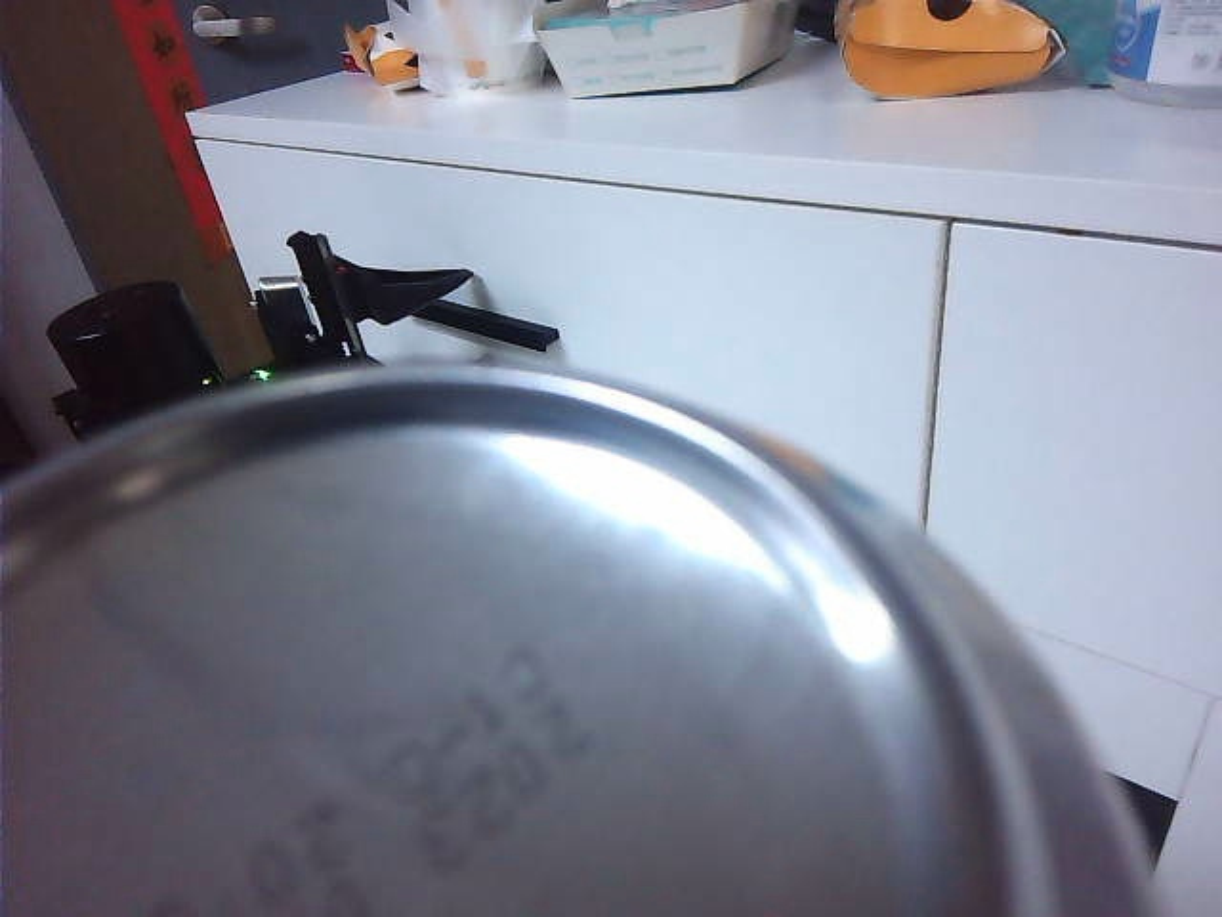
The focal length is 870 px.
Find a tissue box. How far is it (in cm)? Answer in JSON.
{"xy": [676, 42], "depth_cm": 47.4}
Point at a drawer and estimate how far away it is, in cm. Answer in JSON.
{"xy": [1075, 488], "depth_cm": 35.4}
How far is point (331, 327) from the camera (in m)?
0.486
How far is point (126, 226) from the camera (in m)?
1.697
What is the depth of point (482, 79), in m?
0.555
